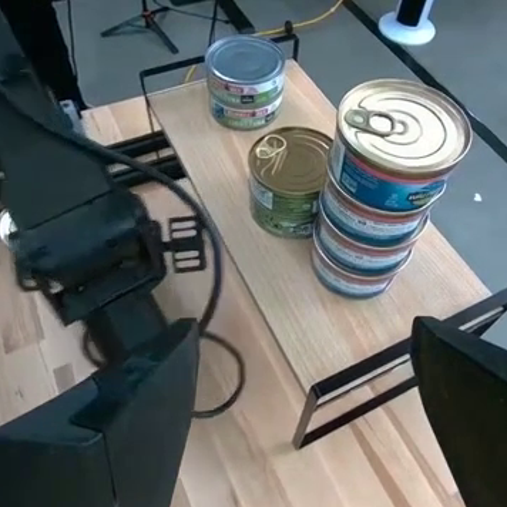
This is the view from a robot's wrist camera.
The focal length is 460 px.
(1) For alignment with the green-labelled tuna tin @ (245, 59), how should the TCP move sideways and vertically in the tool frame? No need to be exact.
Solution: 1in left, 3in up
